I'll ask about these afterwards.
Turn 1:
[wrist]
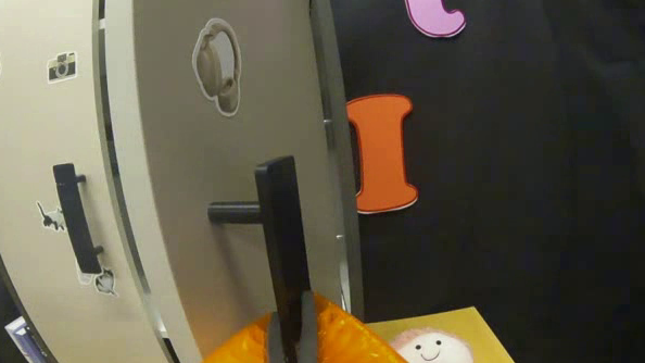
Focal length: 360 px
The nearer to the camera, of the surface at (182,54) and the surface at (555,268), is the surface at (182,54).
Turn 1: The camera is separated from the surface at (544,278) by 79.3 centimetres.
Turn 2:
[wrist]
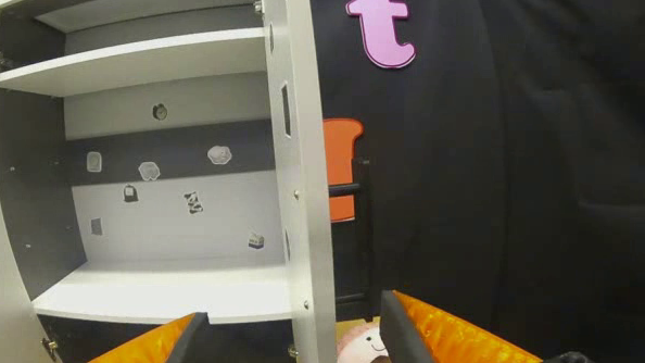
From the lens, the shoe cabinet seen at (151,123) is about 67.5 centimetres away.
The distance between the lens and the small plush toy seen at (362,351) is 68.4 centimetres.
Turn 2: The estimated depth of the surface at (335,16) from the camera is 88.2 centimetres.
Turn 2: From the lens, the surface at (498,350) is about 9.2 centimetres away.
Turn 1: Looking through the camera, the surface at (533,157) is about 73.6 centimetres away.
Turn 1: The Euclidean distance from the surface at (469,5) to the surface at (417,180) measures 49.1 centimetres.
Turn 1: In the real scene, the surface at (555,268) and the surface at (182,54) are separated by 103.8 centimetres, point to point.
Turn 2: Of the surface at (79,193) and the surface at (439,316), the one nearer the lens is the surface at (439,316).
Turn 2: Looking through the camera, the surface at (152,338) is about 11.2 centimetres away.
